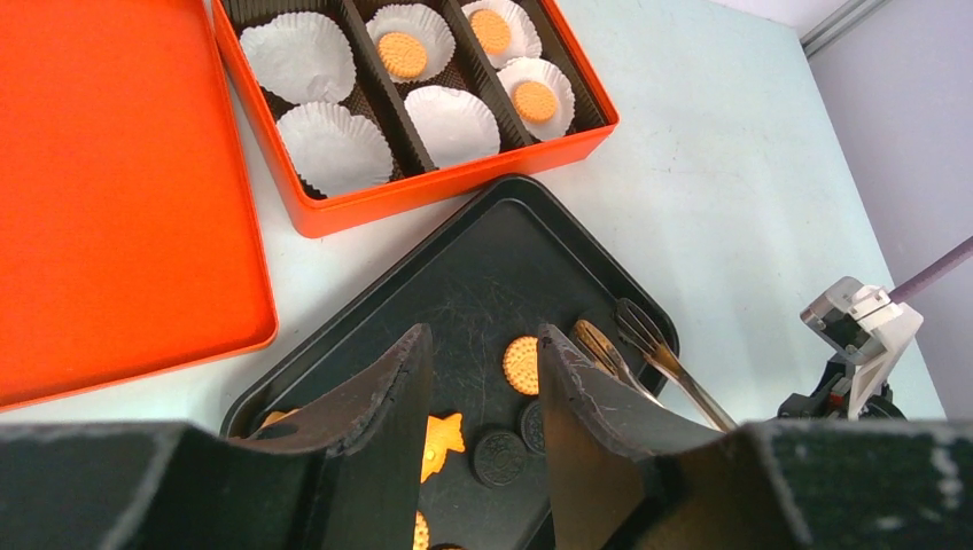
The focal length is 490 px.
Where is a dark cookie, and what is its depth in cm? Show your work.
Pixel: (498, 453)
Opposite edges: (499, 430), (499, 486)
Size in the image = 486 − 430 = 56 px
Actual size ≈ 4.1 cm
Distance from the camera = focal length × actual size / size in the image = 490 × 4.1 / 56 = 35.9 cm
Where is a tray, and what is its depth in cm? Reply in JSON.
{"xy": [512, 269], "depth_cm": 44.9}
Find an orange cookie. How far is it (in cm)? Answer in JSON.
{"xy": [403, 56], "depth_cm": 46.1}
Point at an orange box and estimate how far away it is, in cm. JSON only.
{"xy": [322, 217], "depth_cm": 35.9}
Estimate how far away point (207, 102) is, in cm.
38.9
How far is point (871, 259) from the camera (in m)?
0.677
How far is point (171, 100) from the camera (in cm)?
37.9
